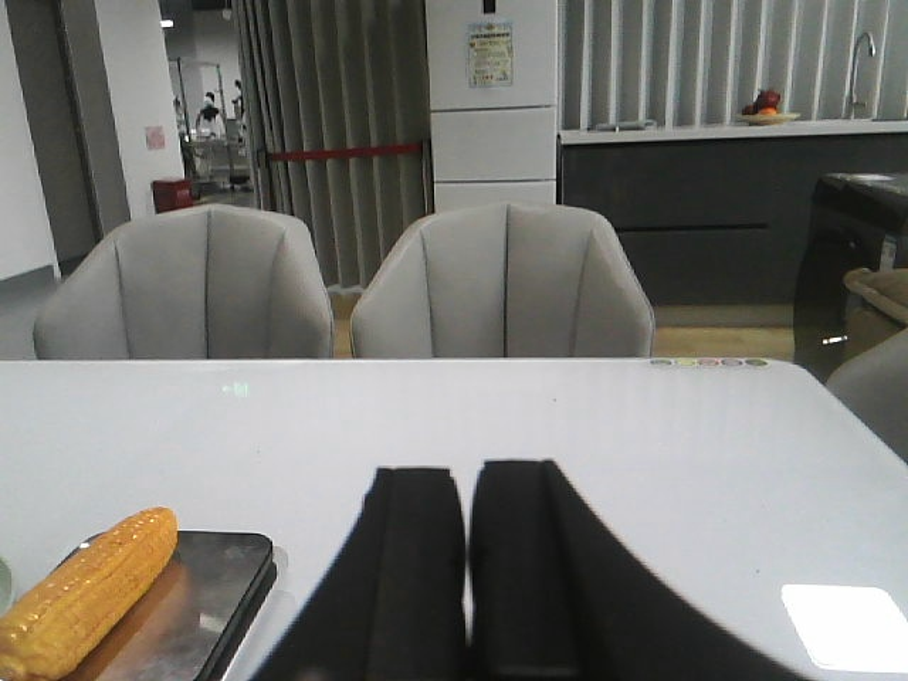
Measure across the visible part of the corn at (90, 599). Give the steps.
Actual size ~ 4.6 cm
Opposite edges: (59, 566), (114, 625)
Size in pixels = sqrt((114 - 59)**2 + (625 - 566)**2) = 81 px
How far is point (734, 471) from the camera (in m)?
0.62
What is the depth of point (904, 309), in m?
1.43
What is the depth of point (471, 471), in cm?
63.1
